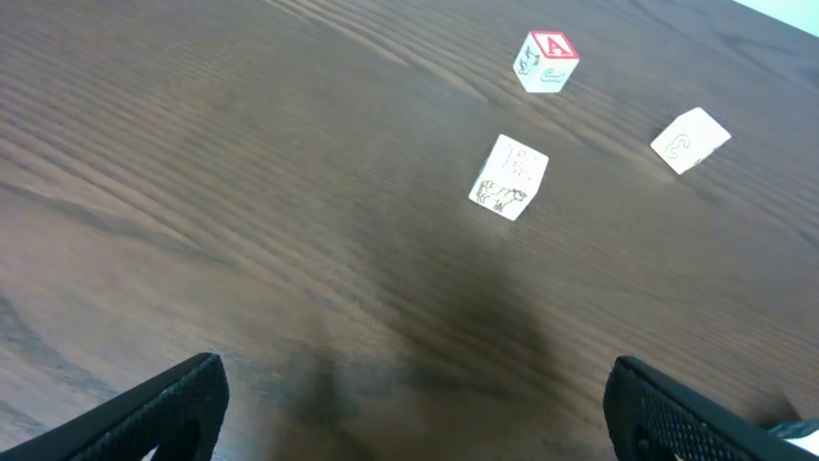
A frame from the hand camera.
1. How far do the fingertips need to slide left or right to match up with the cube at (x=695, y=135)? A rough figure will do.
right by 8 in
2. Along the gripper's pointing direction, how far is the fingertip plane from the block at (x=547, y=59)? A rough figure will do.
9 in
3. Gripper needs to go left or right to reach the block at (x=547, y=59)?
right
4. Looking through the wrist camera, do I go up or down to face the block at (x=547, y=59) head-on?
up
